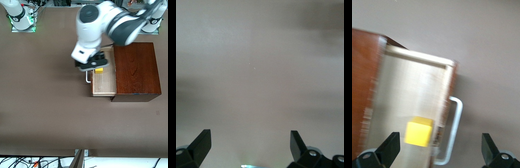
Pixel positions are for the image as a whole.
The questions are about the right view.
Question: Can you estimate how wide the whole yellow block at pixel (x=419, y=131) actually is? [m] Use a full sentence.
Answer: The whole yellow block at pixel (x=419, y=131) is roughly 0.056 meters across.

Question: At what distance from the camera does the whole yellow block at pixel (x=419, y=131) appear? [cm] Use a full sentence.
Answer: The whole yellow block at pixel (x=419, y=131) is at a depth of 30.5 centimeters.

